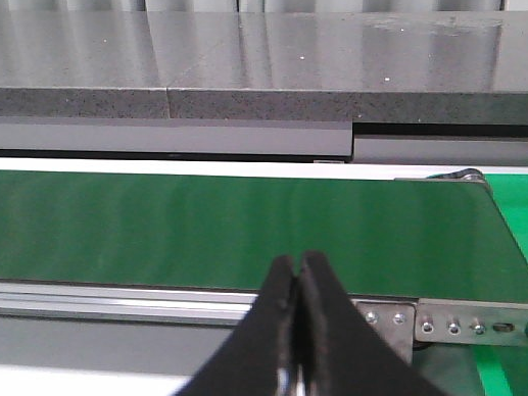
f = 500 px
Prompt: distance gripper fingertips→the green belt seen at (x=227, y=228)?
Response: about 25.7 centimeters

